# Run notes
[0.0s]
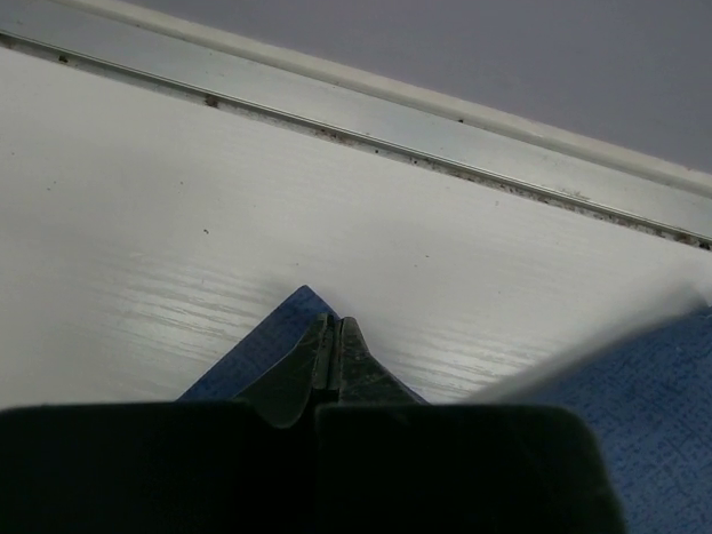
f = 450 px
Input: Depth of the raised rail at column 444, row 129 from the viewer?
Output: ~19.3 centimetres.
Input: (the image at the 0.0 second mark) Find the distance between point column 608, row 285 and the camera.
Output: ~18.8 centimetres.
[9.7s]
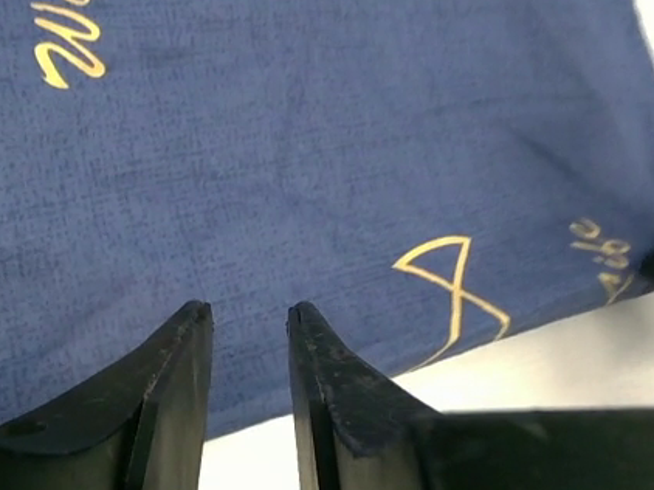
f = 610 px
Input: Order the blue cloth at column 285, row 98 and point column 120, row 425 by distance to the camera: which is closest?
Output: Point column 120, row 425.
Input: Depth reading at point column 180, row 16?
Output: ~24.9 centimetres.
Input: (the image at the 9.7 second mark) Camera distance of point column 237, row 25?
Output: ~26.1 centimetres.
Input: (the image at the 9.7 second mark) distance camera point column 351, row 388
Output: ~9.2 centimetres.
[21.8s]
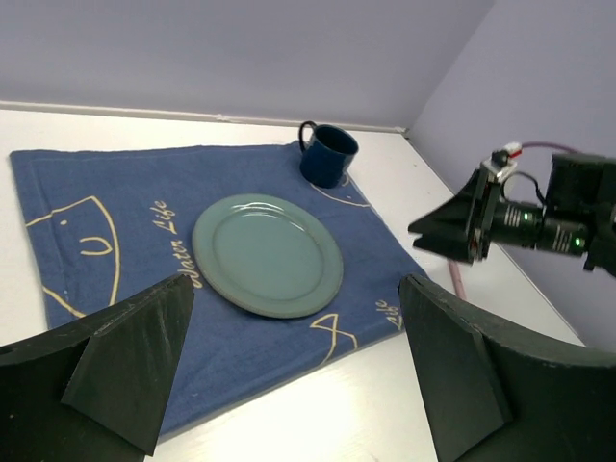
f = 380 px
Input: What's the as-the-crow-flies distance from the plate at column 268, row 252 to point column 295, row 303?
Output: ~9.0 centimetres.
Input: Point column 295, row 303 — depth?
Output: ~49.4 centimetres.
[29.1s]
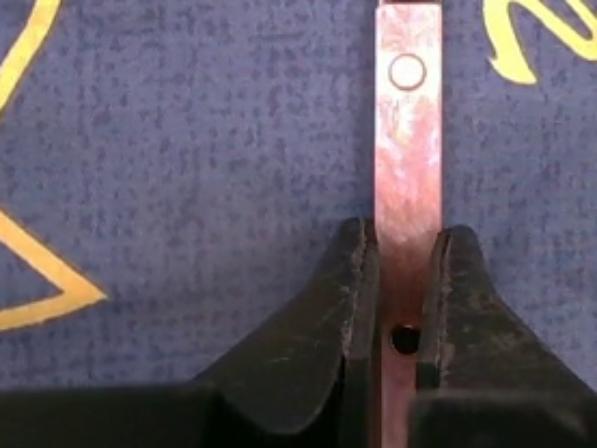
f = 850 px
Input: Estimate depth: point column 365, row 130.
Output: ~15.1 centimetres.
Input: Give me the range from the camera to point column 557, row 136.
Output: ~15.0 centimetres.
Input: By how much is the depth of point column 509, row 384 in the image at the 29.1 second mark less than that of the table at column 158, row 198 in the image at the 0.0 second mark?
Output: 9.6 centimetres.
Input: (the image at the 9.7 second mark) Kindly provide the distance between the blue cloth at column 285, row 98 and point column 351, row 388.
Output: ~19.6 centimetres.
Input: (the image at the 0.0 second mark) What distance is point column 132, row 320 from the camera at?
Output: ~16.9 centimetres.
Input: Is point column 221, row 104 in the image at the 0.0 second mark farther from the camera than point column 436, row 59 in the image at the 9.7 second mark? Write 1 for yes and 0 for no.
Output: 0
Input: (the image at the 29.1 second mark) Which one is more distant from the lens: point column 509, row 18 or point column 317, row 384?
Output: Point column 509, row 18.
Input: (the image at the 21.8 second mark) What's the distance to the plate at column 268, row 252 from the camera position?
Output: ~54.1 centimetres.
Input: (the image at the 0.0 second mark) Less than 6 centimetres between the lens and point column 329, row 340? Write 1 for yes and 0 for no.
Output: 0
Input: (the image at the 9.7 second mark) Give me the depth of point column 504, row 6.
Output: ~34.9 centimetres.
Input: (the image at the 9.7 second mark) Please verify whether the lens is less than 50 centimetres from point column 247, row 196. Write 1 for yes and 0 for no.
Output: 1
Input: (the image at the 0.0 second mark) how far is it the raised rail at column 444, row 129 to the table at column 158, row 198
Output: ~12.1 centimetres.
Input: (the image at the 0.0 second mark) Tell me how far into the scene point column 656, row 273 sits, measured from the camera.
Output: ~19.1 centimetres.
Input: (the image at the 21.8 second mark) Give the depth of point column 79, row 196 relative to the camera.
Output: ~48.3 centimetres.
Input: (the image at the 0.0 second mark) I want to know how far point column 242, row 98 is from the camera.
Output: ~18.7 centimetres.
